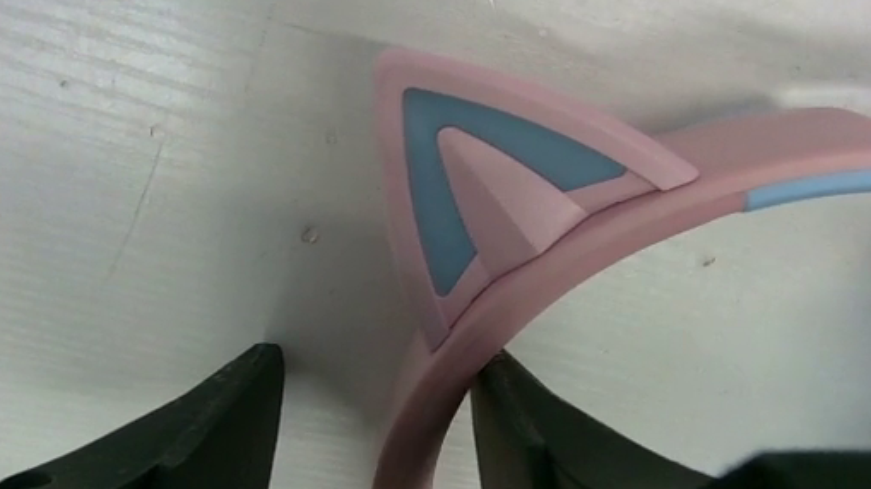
left or right the pink cat-ear headband:
Right.
end effector tip to the cat ear distance:
0.065 metres.
